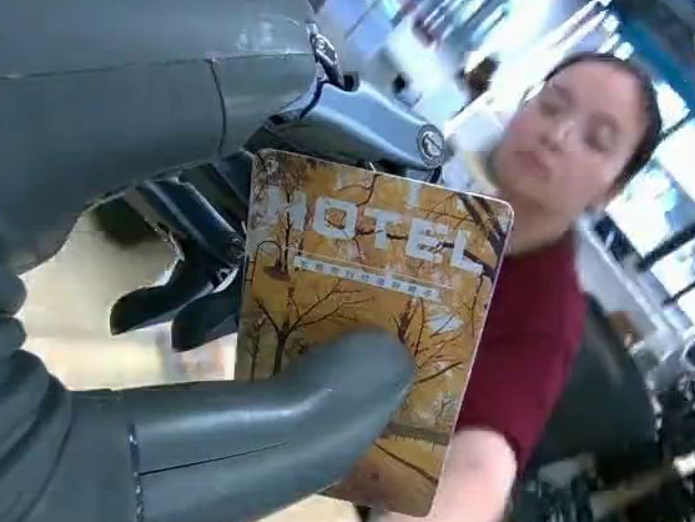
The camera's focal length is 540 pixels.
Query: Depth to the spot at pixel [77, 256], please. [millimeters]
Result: Roughly 509 millimeters.
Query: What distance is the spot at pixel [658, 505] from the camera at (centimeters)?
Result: Looks like 152.9 centimeters.
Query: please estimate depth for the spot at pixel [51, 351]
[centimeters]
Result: It's about 42.9 centimeters away.
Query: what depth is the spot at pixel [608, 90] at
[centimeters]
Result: Maybe 52.7 centimeters.
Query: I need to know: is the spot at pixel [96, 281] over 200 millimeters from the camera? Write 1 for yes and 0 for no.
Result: 1
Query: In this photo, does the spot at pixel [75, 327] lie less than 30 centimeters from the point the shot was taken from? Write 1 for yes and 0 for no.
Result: 0
